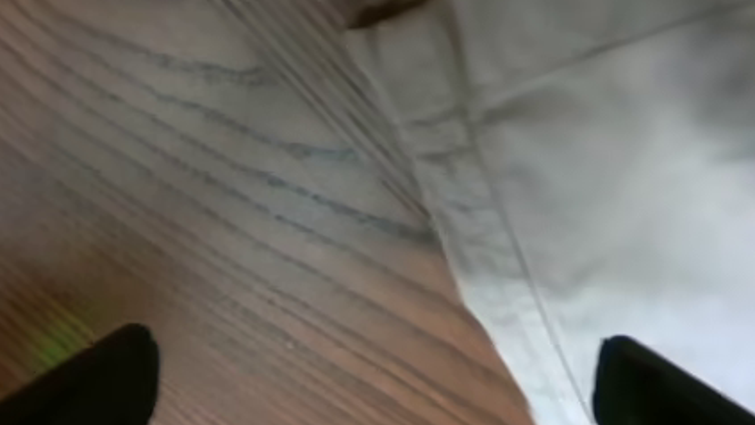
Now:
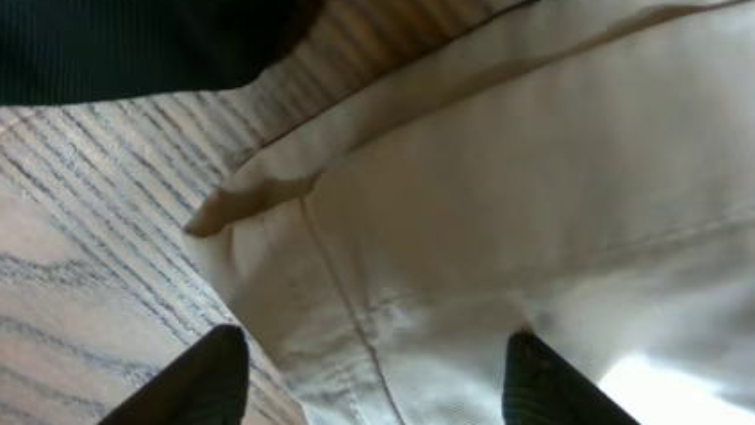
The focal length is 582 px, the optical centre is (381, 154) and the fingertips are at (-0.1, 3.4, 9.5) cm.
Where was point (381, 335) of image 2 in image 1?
[474, 112]
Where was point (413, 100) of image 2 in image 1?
out of view
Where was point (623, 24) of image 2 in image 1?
out of view
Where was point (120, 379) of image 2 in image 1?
[285, 156]
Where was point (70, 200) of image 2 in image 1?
[257, 23]
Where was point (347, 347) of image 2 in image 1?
[450, 119]
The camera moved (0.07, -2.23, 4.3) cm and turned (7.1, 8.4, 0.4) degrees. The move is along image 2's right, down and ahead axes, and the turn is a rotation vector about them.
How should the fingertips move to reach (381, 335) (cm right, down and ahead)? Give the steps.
Same point in image 1: (474, 112)
Lens distortion: small
Corrected for the turn = (474, 112) rotated by (-7.1, -8.4, -0.4) degrees = (388, 184)
Parallax in y = 184 − 335 = -151 px
Pixels from centre = 184 − 154 = 30 px
Depth = (focal length × move down − pixels from centre × move ahead) ÷ parallax = (582 × (-2.23) − 30 × 4.3) ÷ (-151) = (-1297.86 − 129) ÷ (-151) = -1426.86 ÷ (-151) = 9.4 cm
Right of the camera = (x − centre x) × depth ÷ focal length = (381 − 381) × 9.4 ÷ 582 = 0.0 cm
Down from the camera = (y − centre y) × depth ÷ focal length = (335 − 154) × 9.4 ÷ 582 = 2.9 cm
From the fingertips = (right, down, depth) − fingertips = (0.0, 2.9, 9.4) − (-0.1, 3.4, 9.5) = (0.1, -0.5, -0.1) cm
If I closed now, would that point be between the fingertips? yes
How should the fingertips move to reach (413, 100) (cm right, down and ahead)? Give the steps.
Same point in image 1: out of view, so can't triangulate
Estimated depth ≈ 8.9 cm
Right of the camera = (x − centre x) × depth ÷ focal length = (413 − 381) × 8.9 ÷ 582 = 0.5 cm
Down from the camera = (y − centre y) × depth ÷ focal length = (100 − 154) × 8.9 ÷ 582 = -0.8 cm
From the fingertips = (right, down, depth) − fingertips = (0.5, -0.8, 8.9) − (-0.1, 3.4, 9.5) = (0.6, -4.2, -0.6) cm
If I closed now, would that point be between the fingertips? no
